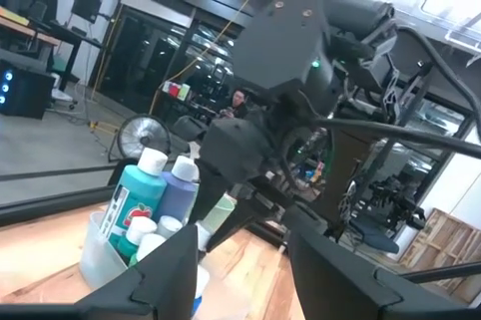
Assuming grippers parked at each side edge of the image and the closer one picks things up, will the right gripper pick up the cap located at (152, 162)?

no

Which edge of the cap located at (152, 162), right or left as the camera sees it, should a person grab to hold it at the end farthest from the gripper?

left

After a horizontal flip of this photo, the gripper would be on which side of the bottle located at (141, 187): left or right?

left

